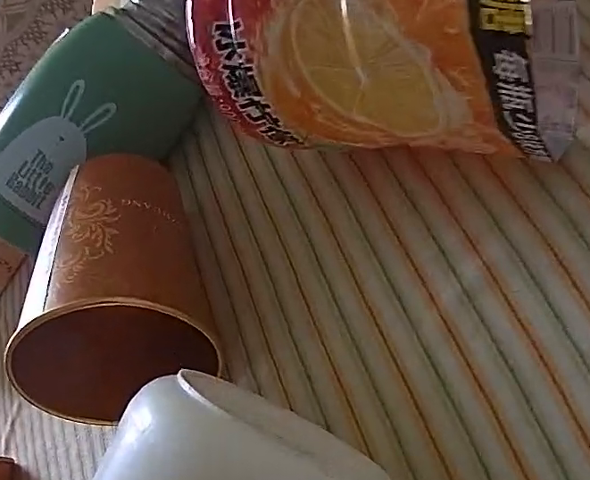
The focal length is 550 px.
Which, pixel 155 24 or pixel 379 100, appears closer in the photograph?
pixel 379 100

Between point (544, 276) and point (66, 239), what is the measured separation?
5.82 inches

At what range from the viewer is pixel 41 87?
0.22 metres

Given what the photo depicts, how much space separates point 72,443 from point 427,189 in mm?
188

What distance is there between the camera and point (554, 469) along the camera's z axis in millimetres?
120

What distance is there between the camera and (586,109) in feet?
0.51

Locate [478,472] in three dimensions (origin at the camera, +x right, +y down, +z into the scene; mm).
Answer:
(50, 59, 130)

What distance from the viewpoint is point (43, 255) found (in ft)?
0.58

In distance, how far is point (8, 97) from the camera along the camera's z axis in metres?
0.92

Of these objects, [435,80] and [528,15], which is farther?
[435,80]

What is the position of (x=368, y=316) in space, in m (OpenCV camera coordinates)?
(0.023, 0.024, 0.169)

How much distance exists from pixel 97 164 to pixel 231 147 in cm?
6.2

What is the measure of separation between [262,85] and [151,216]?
66 millimetres

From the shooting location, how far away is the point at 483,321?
0.485 ft

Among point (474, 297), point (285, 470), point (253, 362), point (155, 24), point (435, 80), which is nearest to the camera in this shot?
point (285, 470)

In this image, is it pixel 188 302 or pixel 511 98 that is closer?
pixel 511 98

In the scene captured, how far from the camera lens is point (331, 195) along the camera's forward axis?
0.20 metres

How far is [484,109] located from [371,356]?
0.08 meters

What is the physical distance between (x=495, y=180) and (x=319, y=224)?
0.210 feet

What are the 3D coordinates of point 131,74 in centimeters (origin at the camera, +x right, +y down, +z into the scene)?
(-6.6, -7.1, 21.6)

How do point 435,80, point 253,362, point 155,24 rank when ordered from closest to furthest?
point 435,80
point 253,362
point 155,24

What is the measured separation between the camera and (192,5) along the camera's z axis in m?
0.15

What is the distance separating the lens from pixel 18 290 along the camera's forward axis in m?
0.31
